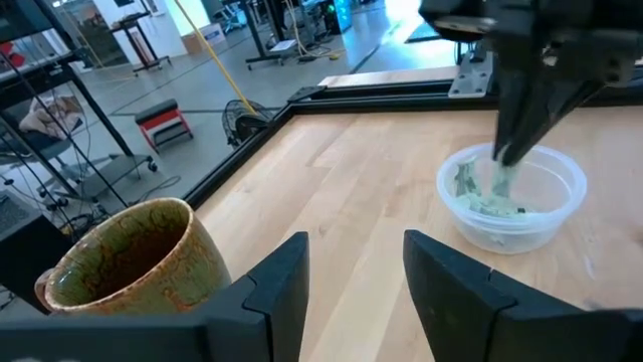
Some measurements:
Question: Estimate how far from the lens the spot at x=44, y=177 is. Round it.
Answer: 290 cm

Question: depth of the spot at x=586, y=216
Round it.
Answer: 28 cm

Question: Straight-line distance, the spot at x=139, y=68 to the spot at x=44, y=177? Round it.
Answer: 383 cm

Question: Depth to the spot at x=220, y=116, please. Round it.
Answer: 351 cm

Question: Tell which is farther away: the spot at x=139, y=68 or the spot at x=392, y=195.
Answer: the spot at x=139, y=68

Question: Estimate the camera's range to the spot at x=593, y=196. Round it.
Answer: 29 cm

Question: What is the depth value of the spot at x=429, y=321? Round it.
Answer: 9 cm

